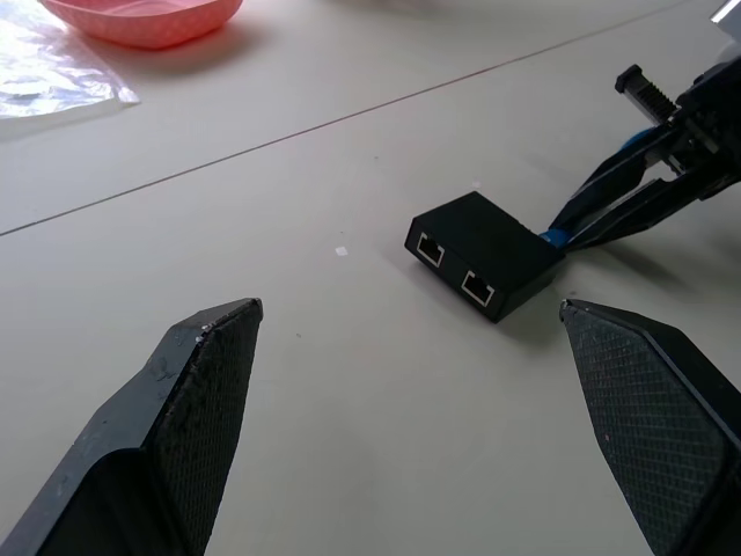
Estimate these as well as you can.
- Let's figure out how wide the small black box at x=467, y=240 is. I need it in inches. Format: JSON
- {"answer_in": 2.3}
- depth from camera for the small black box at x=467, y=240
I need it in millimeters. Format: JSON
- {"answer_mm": 200}
